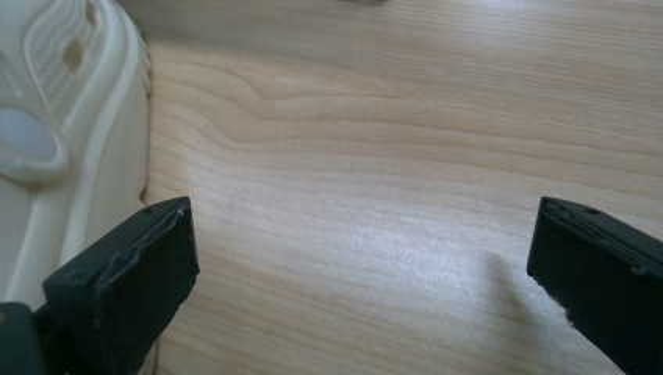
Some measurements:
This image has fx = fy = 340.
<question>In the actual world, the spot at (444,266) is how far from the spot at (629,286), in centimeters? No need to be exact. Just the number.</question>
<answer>6</answer>
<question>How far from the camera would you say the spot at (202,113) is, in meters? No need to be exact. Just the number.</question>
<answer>0.16</answer>
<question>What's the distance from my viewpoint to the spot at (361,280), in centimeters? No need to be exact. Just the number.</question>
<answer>11</answer>
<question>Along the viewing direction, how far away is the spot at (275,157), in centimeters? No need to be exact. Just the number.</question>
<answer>14</answer>
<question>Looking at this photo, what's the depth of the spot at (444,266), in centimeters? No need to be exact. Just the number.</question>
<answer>11</answer>
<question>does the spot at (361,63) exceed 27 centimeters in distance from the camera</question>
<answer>No</answer>
